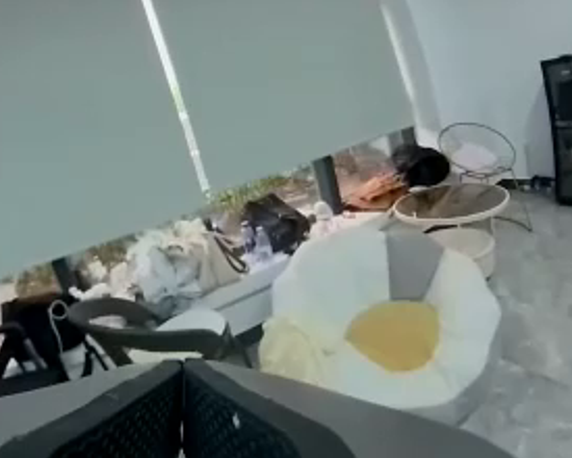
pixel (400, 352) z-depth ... 42.5 in
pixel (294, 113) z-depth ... 69.1 in
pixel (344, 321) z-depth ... 50.5 in
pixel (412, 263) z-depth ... 54.1 in
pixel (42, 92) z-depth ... 41.6 in
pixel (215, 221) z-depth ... 67.9 in
